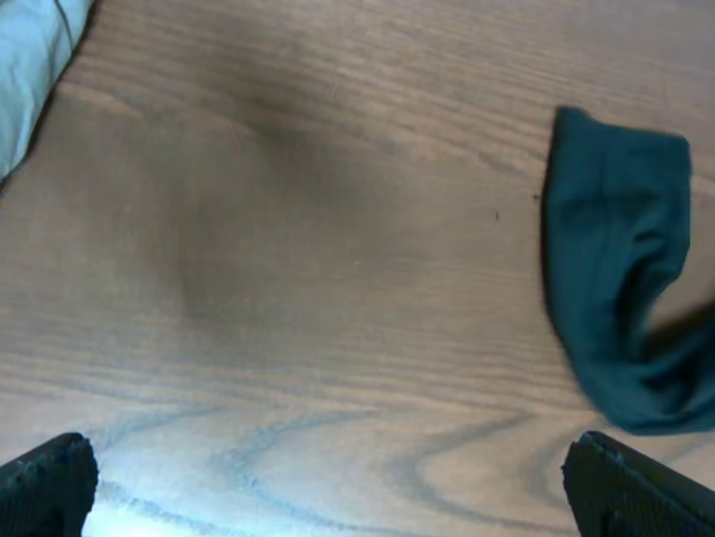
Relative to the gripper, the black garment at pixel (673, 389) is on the right.
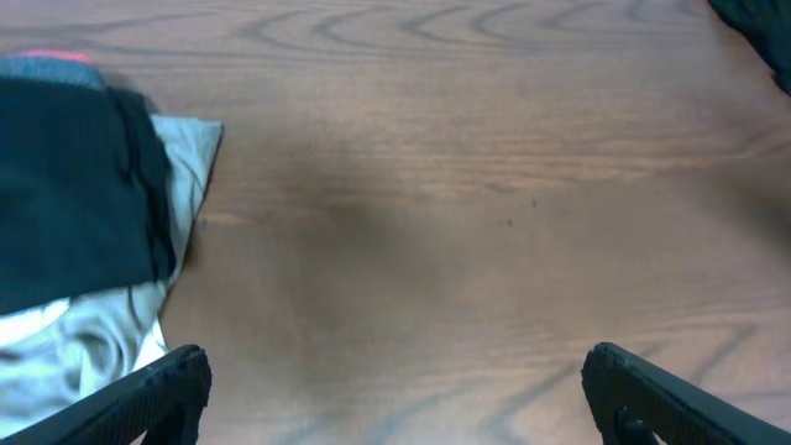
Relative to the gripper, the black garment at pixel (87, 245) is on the left.
